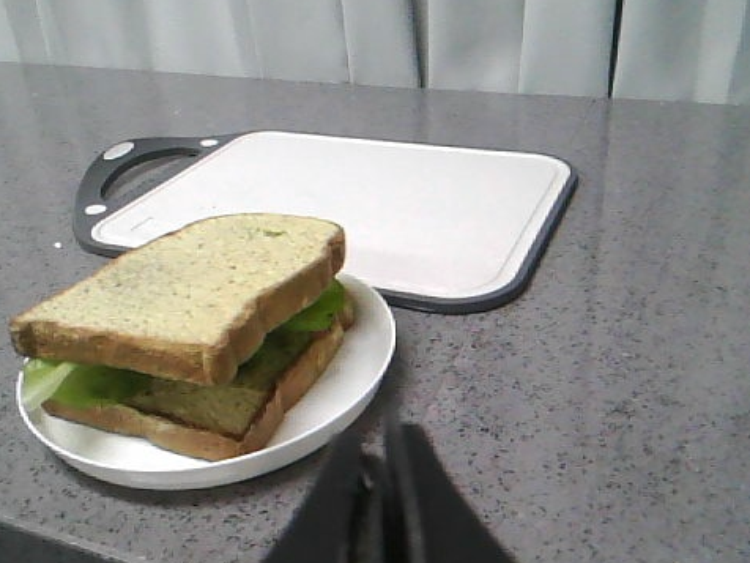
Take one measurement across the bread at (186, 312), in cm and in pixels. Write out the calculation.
Real size ≈ 13.6 cm
Edges: (75, 362), (344, 242)
Size in the image = sqrt((344 - 75)^2 + (362 - 242)^2) = 295 px
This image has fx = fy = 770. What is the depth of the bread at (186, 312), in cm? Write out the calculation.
Distance = focal length * real size / size in the image = 770 * 13.6 / 295 = 35.5 cm
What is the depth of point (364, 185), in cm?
59.4
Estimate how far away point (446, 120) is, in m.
0.739
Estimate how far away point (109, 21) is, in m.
0.964
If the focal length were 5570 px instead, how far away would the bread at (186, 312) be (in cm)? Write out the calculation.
Distance = focal length * real size / size in the image = 5570 * 13.6 / 295 = 256.8 cm
